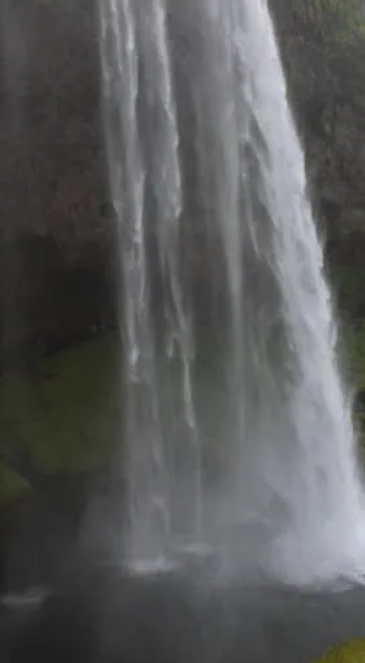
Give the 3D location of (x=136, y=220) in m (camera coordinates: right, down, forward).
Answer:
(-1.74, -4.19, 33.18)

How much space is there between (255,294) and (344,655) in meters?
24.2

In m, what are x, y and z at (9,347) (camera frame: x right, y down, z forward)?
(-8.07, 0.72, 41.78)

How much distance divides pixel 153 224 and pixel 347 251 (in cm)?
1910

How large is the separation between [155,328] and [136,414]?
15.2 ft

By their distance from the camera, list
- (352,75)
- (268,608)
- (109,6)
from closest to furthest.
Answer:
1. (268,608)
2. (109,6)
3. (352,75)

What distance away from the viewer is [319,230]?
163ft

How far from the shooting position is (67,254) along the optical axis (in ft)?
130

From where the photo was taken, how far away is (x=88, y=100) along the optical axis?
33.9 m

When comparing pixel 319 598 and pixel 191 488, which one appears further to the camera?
pixel 191 488

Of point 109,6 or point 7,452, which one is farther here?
point 7,452

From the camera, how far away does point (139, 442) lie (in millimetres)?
34645

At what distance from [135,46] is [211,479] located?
17.0m

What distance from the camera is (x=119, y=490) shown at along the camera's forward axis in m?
34.8

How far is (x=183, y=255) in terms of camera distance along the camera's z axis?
4073cm

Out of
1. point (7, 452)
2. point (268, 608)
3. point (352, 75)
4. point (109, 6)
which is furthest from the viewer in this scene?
point (352, 75)

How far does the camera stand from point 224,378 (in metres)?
40.6

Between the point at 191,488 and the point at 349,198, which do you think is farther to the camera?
the point at 349,198

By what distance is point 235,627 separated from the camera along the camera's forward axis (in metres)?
21.0

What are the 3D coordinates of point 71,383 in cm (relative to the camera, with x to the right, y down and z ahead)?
(-530, 245, 4259)

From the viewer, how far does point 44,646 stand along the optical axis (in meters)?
20.6

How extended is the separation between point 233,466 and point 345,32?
24.0 m

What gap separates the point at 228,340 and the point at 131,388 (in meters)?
8.58
